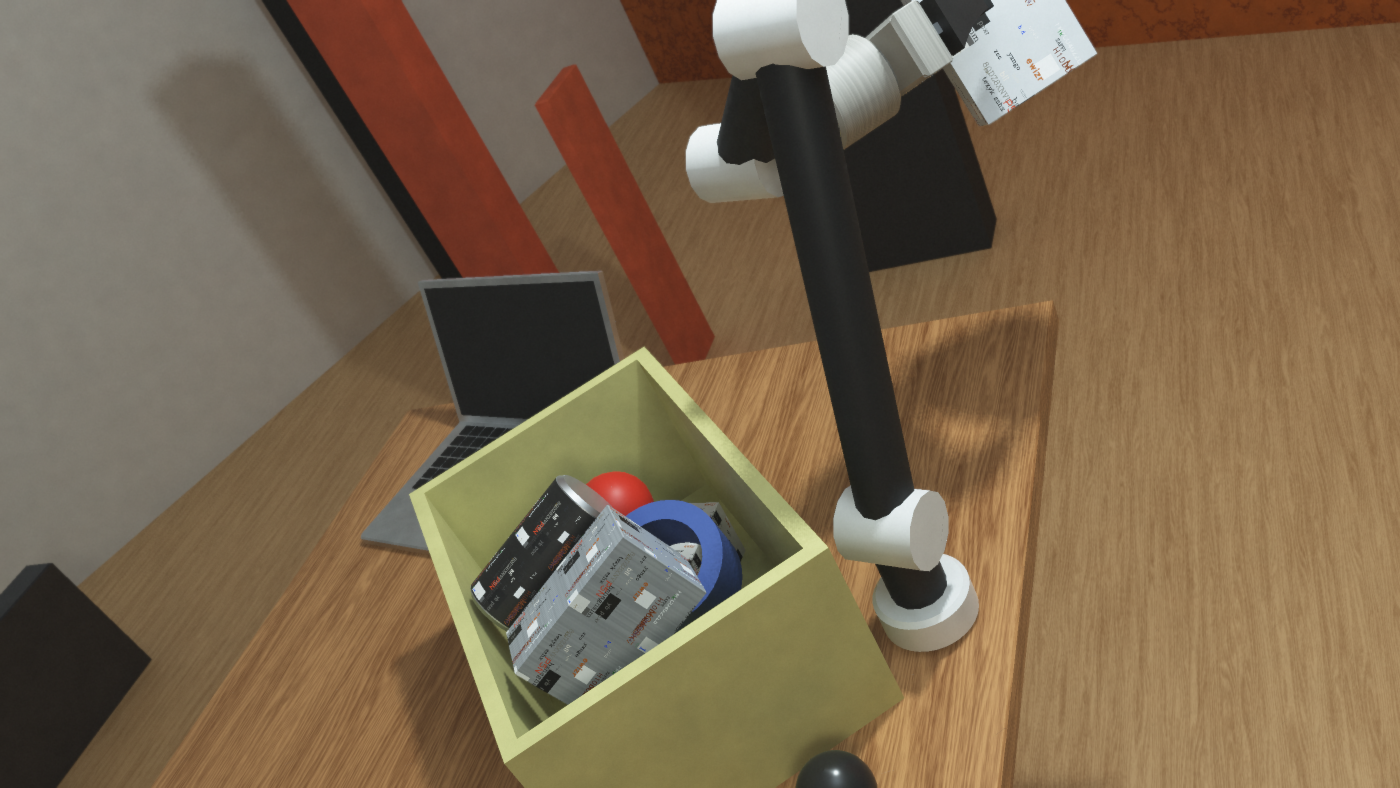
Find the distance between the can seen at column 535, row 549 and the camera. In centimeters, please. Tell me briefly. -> Around 92.5 cm.
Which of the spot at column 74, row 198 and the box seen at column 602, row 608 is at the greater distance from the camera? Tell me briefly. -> The spot at column 74, row 198 is the more distant one.
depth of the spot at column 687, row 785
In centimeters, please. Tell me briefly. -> It's about 84.9 cm away.
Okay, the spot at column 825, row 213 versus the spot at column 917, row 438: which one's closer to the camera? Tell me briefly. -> Looks like the spot at column 825, row 213.
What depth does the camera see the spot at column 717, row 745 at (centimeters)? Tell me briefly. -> I'd estimate 84.4 cm.
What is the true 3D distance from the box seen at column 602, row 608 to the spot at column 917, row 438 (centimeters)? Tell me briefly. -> Approximately 41.4 cm.
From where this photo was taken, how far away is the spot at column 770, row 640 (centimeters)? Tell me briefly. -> The depth is 82.3 cm.
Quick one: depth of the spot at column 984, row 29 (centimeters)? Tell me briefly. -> 92.4 cm, roughly.
